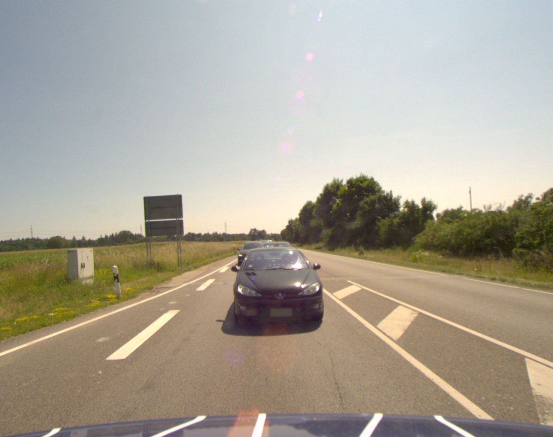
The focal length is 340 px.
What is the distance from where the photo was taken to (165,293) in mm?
11719

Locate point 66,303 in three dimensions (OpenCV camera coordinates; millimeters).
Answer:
(-6173, 2500, 9664)

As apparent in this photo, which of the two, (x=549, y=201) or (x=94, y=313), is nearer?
(x=94, y=313)

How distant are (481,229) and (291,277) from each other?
17553mm

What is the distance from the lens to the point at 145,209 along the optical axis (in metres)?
20.1

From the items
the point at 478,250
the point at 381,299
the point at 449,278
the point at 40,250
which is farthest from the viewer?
the point at 40,250

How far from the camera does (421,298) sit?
903 centimetres

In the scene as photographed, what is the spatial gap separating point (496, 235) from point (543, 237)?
10.2ft

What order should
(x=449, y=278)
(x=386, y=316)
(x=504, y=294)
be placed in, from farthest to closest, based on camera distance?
1. (x=449, y=278)
2. (x=504, y=294)
3. (x=386, y=316)

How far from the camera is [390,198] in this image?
38.8m

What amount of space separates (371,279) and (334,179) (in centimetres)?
4432

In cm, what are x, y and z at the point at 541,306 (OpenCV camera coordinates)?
(600, 201, 794)

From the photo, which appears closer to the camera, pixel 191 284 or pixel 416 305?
pixel 416 305

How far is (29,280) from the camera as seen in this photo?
11.5 meters

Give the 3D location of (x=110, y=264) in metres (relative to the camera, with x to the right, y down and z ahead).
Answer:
(-8.23, 2.29, 16.49)

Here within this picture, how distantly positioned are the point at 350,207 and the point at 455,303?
129 ft

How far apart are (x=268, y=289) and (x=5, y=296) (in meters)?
9.43

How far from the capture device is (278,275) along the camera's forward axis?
787cm

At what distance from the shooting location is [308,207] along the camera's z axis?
76.2 meters

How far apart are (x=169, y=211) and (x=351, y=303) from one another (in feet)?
47.1

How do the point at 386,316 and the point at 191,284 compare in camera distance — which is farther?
the point at 191,284

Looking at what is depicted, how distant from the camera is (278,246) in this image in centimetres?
1476

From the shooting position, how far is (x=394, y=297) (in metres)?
9.18
